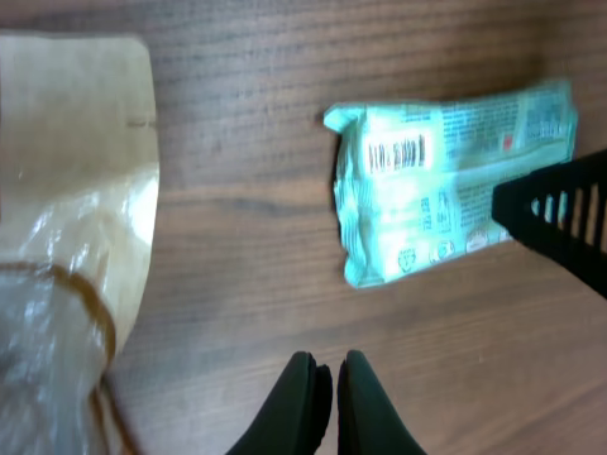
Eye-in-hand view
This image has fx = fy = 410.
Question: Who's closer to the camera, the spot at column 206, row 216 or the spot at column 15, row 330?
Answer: Of the spot at column 206, row 216 and the spot at column 15, row 330, the shallower in depth is the spot at column 15, row 330.

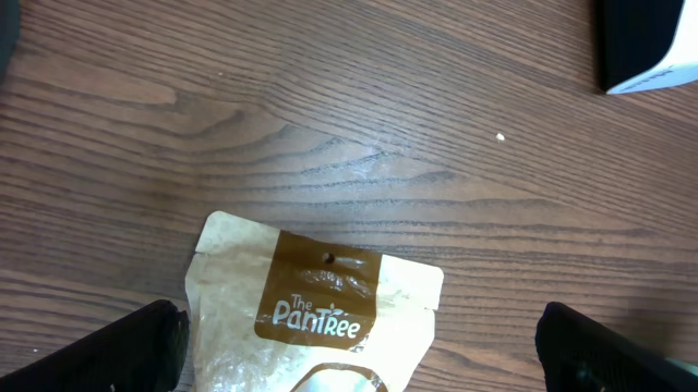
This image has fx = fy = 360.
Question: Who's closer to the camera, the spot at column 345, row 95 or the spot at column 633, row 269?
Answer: Of the spot at column 345, row 95 and the spot at column 633, row 269, the shallower in depth is the spot at column 345, row 95.

